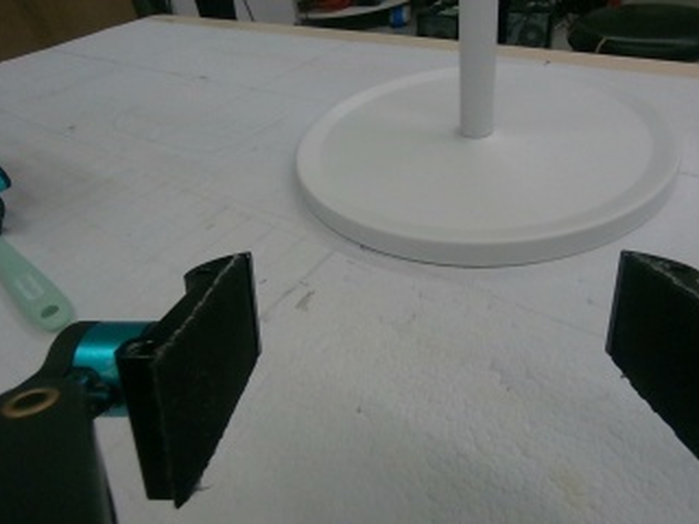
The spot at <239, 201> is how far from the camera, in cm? about 26.6 centimeters
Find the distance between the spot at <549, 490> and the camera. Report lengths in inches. about 4.9 inches
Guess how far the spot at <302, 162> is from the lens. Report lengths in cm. about 26.5 centimeters
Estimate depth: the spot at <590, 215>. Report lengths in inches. about 7.6 inches
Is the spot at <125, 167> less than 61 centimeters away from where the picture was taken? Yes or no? yes
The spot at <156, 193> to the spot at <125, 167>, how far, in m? about 0.053 meters
